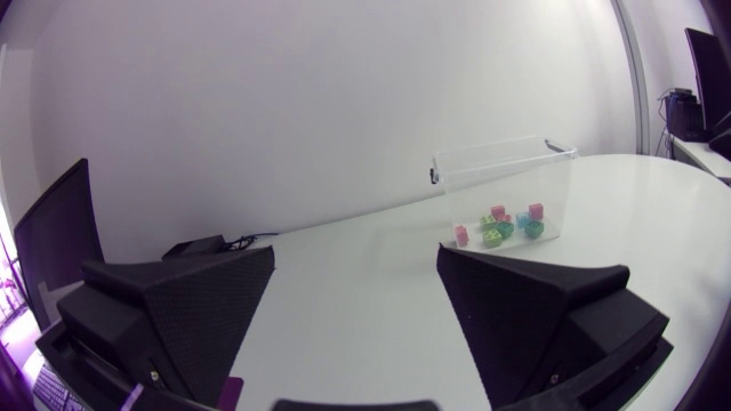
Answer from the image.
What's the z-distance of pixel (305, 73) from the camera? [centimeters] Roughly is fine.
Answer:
Seen from the camera, pixel (305, 73) lies at a depth of 69 centimetres.
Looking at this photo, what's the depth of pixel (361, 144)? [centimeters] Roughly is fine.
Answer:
In camera coordinates, pixel (361, 144) has a depth of 75 centimetres.
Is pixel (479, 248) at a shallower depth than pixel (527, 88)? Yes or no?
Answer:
yes
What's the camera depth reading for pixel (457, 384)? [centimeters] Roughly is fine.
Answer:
From the look of it, pixel (457, 384) is 22 centimetres from the camera.
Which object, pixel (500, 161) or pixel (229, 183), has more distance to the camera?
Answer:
Ranking pixel (500, 161) and pixel (229, 183) by depth, the farther comes out as pixel (229, 183).
